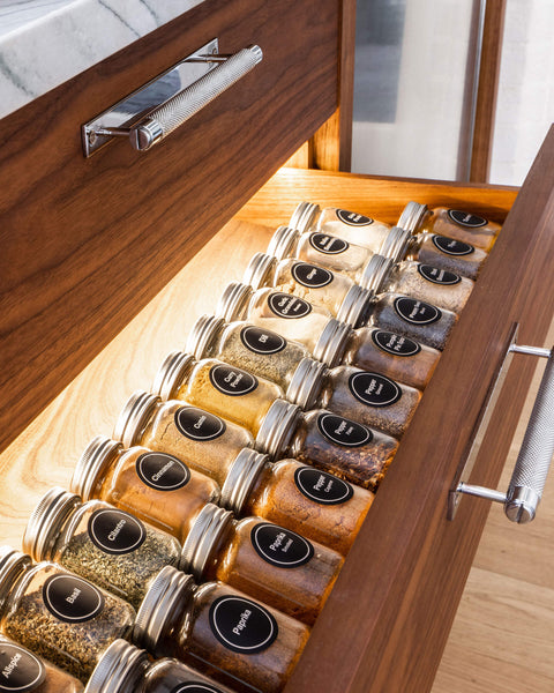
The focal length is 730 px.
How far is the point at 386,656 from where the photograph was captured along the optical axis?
0.50m

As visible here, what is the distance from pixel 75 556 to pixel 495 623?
0.54m

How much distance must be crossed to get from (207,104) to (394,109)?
82cm

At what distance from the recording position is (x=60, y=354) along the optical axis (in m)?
0.59

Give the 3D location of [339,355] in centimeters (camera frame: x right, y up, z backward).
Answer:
(8, -1, -88)

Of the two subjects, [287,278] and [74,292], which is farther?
[287,278]

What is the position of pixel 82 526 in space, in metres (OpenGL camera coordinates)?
(-0.18, -0.16, -0.67)

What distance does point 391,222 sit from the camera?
3.78 feet

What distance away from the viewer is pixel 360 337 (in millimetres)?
897

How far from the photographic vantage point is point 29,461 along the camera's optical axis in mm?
831

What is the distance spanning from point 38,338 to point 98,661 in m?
0.26

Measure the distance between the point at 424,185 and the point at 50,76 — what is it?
72cm

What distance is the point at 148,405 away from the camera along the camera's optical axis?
0.77 metres

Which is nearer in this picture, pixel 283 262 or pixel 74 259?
pixel 74 259

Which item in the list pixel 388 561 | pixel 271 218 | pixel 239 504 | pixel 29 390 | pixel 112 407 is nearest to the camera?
pixel 388 561

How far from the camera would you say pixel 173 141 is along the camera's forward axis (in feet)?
2.21

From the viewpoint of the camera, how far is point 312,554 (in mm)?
648

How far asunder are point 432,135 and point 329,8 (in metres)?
0.59

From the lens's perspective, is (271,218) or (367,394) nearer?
(367,394)

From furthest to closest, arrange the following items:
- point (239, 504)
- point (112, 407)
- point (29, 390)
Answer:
1. point (112, 407)
2. point (239, 504)
3. point (29, 390)

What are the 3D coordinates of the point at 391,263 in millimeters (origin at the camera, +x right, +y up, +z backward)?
(158, 113, -1004)

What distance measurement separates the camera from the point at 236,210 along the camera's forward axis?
845 mm

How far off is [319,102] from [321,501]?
59 centimetres
